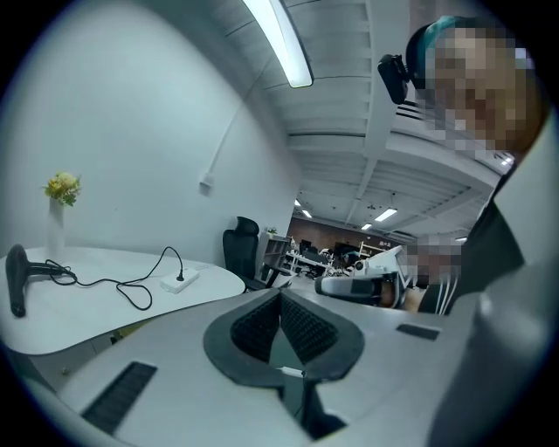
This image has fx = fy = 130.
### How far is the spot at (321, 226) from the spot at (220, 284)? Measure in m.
4.59

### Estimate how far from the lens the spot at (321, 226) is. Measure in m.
4.82

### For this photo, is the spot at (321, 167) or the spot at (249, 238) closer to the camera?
spot at (249, 238)

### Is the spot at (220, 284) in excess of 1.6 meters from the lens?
No.

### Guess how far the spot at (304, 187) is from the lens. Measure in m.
3.58

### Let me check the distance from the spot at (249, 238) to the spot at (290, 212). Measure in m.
1.38

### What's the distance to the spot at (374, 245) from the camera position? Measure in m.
4.30

